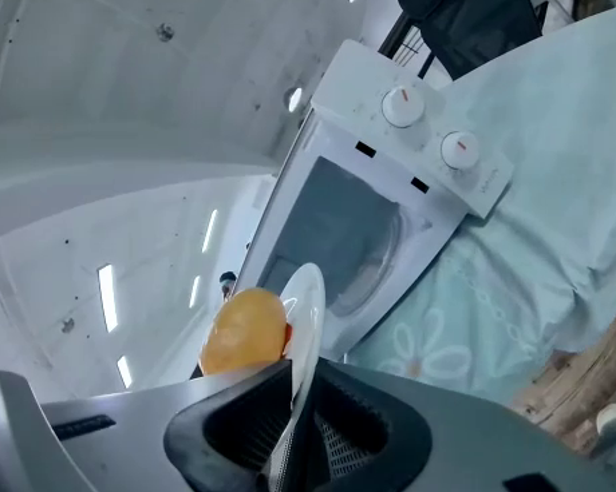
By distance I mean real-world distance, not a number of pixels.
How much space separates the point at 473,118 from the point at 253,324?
0.915 feet

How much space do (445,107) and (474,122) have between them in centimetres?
3.8

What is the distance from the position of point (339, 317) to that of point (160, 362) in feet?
16.45

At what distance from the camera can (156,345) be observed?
3.54m

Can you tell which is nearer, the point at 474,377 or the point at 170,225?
the point at 474,377

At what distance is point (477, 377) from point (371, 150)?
0.26 metres

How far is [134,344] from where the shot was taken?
3004 millimetres

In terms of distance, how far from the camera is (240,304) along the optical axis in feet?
0.43

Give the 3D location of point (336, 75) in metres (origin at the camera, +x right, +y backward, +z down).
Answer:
(0.027, -0.159, -0.161)

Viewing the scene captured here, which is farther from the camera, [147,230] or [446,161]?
[147,230]

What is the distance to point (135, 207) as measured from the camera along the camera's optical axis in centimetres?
254.0

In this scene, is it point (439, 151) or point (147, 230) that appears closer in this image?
point (439, 151)

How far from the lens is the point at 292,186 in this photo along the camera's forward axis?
0.24 metres

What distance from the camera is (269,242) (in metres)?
0.27

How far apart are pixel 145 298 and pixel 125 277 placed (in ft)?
2.54

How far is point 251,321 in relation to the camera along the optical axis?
0.12 metres

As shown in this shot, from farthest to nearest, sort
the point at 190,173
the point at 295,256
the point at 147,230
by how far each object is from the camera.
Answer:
1. the point at 147,230
2. the point at 190,173
3. the point at 295,256

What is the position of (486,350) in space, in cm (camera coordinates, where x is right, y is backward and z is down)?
(16.8, -13.8, 9.6)

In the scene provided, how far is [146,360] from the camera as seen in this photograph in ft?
10.55

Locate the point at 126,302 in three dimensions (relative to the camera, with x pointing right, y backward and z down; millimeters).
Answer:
(-3162, -2729, 945)

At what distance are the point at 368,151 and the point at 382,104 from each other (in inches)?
2.18

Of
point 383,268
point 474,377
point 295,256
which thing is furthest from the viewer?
point 295,256

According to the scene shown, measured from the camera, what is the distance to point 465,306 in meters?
0.19
